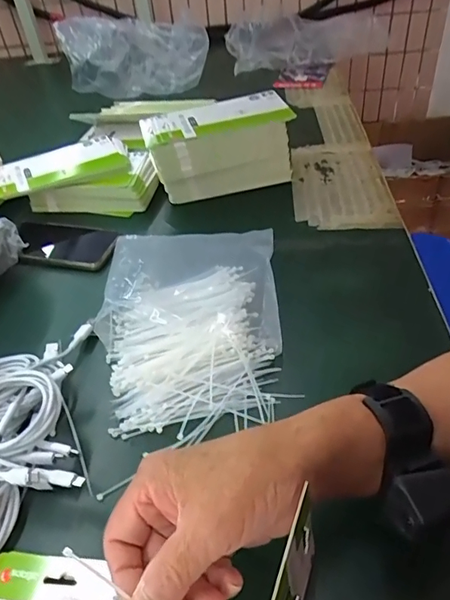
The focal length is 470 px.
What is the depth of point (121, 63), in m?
0.90
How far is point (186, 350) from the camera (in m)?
0.47
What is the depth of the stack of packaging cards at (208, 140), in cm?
64.8
